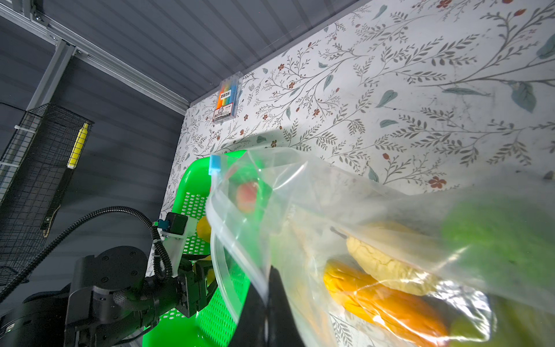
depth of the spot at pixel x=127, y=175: 26.9 in
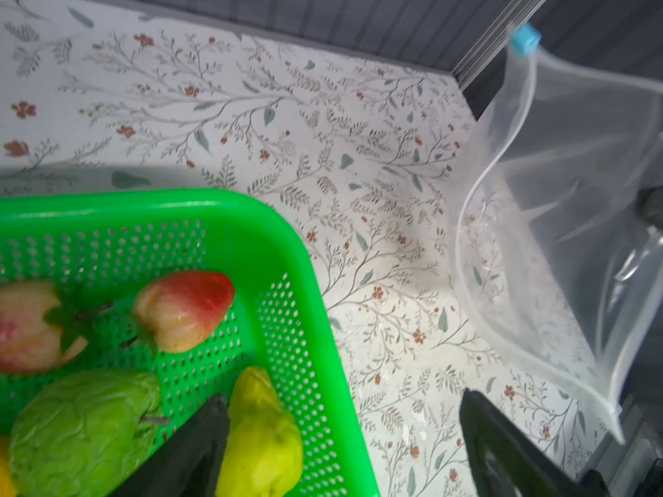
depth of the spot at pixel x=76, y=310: 7.7 in
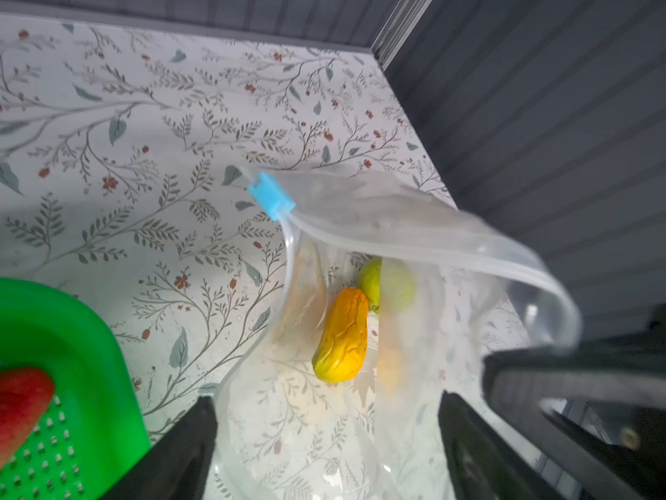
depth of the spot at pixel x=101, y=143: 10.9 in
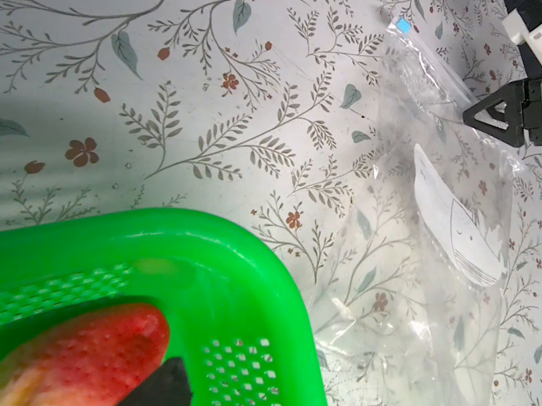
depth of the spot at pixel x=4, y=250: 6.1 in
